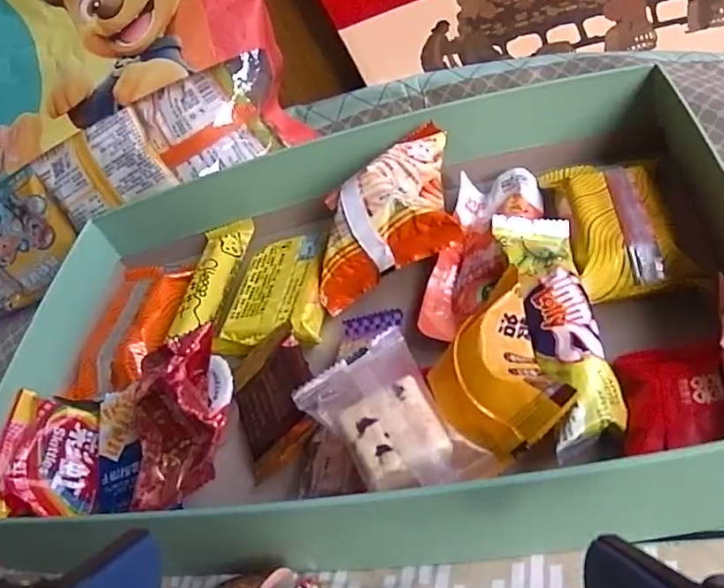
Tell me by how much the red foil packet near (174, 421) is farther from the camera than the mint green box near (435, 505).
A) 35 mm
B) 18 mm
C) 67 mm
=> C)
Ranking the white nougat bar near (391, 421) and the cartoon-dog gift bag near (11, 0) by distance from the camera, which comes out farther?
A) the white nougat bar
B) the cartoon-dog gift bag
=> B)
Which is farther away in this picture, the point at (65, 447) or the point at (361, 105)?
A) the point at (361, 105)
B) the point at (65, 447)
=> A)
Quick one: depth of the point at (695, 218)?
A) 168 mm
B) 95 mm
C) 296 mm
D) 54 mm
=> C)
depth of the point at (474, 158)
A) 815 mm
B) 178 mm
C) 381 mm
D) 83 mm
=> C)
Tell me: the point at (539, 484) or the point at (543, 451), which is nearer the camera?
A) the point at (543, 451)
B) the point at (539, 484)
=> B)
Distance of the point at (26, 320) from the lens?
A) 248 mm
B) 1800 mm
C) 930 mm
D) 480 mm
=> D)
